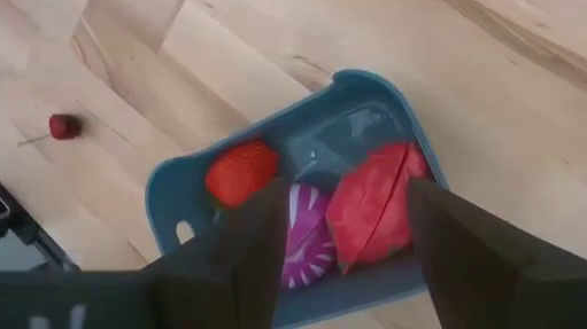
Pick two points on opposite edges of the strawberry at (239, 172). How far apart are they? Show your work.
Real size ~ 4.4 cm
Edge pixels: (210, 192), (273, 150)
Apparent size = sqrt((273 - 210)**2 + (192 - 150)**2) = 76 px
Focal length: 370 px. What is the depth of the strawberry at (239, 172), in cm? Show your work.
Depth = focal length * real size / apparent size = 370 * 4.4 / 76 = 21.4 cm
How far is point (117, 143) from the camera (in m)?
0.286
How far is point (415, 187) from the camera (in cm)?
9.9
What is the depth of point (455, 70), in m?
0.206
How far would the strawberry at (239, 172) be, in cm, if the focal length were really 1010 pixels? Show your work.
Depth = focal length * real size / apparent size = 1010 * 4.4 / 76 = 58.5 cm
